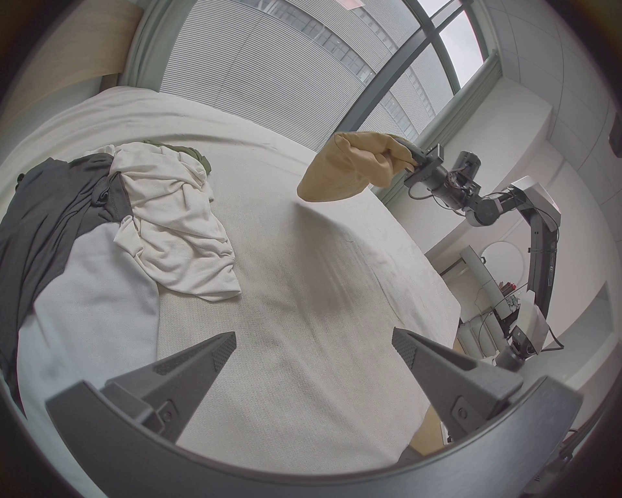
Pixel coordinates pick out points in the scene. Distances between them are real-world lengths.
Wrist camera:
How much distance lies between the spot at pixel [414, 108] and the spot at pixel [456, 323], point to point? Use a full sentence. The real-world distance between the spot at pixel [414, 108] and the spot at pixel [456, 323] is approximately 180.9 cm.
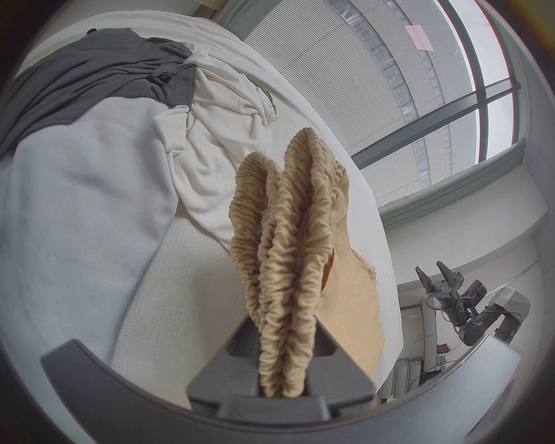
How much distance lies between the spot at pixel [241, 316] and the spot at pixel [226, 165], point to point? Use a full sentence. The real-world distance between the spot at pixel [241, 316] and the spot at pixel [226, 165] is approximately 13.6 cm.
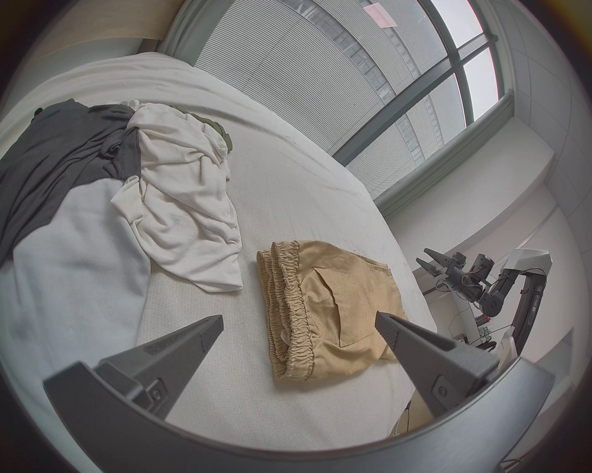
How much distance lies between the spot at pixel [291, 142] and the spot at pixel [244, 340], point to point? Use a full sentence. The real-world distance between the spot at pixel [291, 142] and the spot at pixel [244, 340] is approximately 68.7 cm.
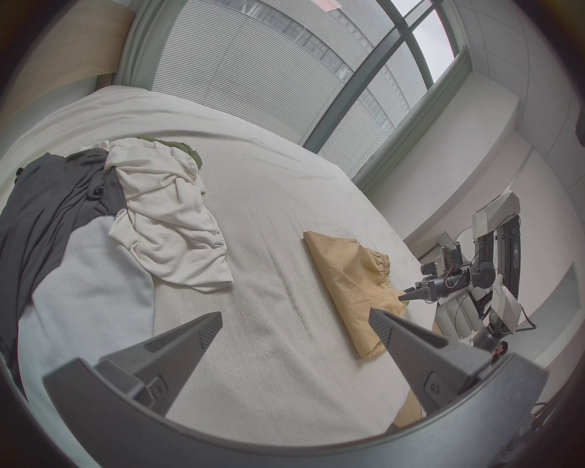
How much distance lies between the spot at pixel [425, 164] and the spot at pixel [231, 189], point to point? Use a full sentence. The real-world distance between the spot at pixel [425, 164] and the spot at pixel [231, 189] is approximately 211.9 cm.
